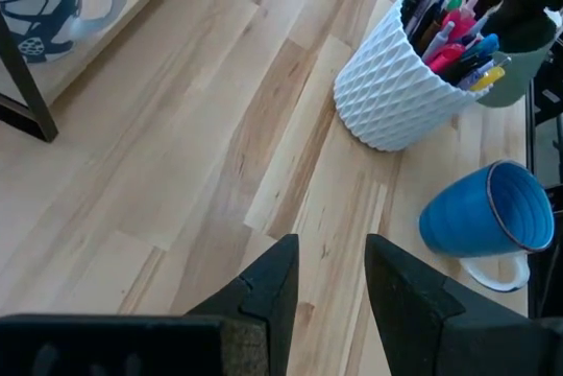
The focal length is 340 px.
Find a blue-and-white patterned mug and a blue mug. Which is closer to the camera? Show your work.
Blue-and-white patterned mug: at (47, 25), depth ≈ 19.7 cm
Blue mug: at (487, 218), depth ≈ 29.1 cm
Depths: 19.7 < 29.1
Closer: blue-and-white patterned mug
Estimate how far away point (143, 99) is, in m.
0.297
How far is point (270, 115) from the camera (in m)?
0.349
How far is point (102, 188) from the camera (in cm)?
26.0
